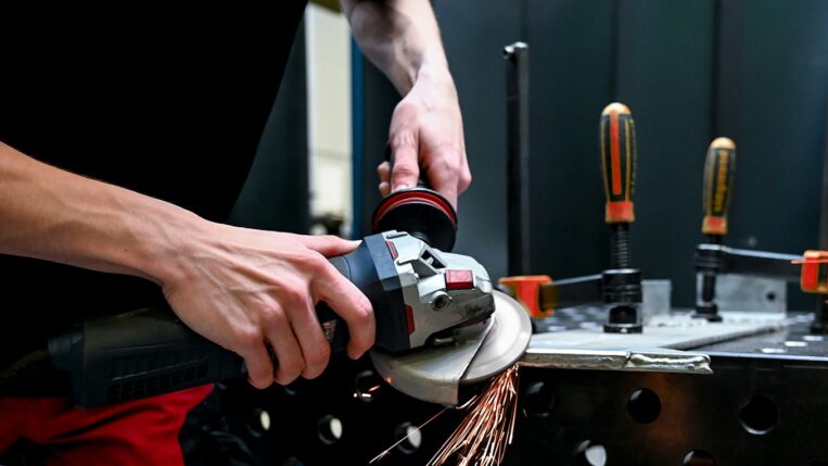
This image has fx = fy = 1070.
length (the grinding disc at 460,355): 0.115 meters
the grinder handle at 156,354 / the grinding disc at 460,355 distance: 0.219 meters
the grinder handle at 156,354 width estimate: 0.058 meters
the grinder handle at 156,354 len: 0.196 meters
